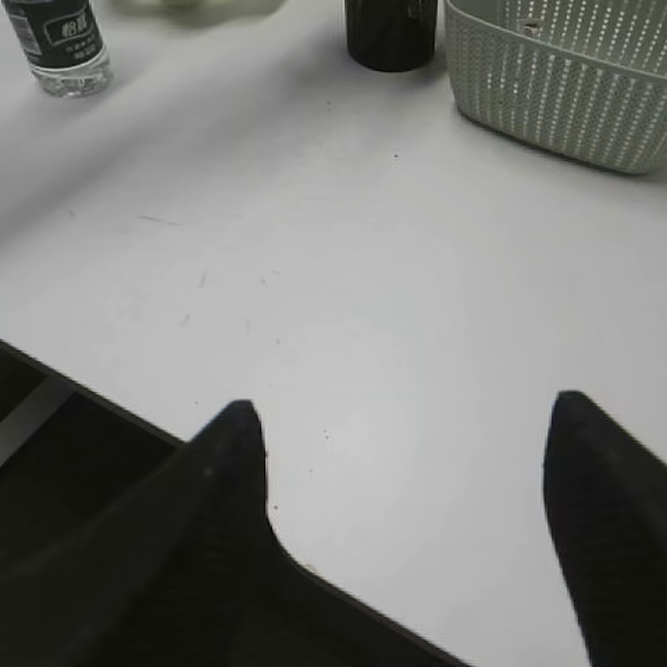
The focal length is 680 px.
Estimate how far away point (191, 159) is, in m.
0.507
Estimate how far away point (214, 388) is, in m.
0.389
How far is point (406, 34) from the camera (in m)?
0.564
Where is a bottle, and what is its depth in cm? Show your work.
Location: (54, 43)
Edges: (24, 56), (99, 28)
Apparent size = sqrt((99 - 24)**2 + (56 - 28)**2) = 80 px
Real size ~ 5.8 cm
Depth = focal length * real size / apparent size = 680 * 5.8 / 80 = 49.3 cm
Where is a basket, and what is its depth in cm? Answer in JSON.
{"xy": [594, 71], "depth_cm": 44.7}
